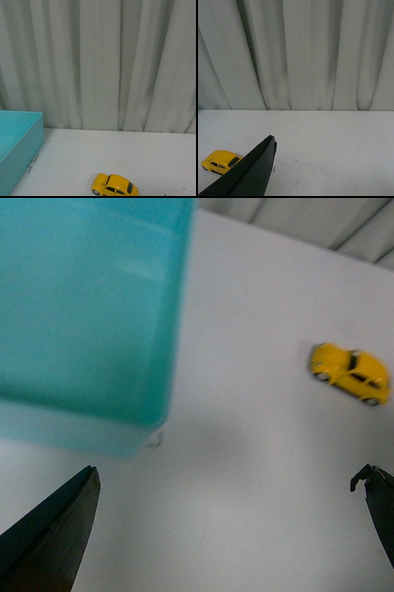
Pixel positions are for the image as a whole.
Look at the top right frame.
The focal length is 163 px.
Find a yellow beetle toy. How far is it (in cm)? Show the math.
Location: (219, 161)
Edge pixels: (209, 170), (231, 152)
Size in the image = sqrt((231 - 209)^2 + (170 - 152)^2) = 28 px
True size ≈ 6.3 cm
Depth = focal length * true size / size in the image = 163 * 6.3 / 28 = 36.7 cm
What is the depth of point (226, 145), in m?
0.458
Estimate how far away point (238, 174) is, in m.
0.068
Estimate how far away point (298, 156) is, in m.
0.420
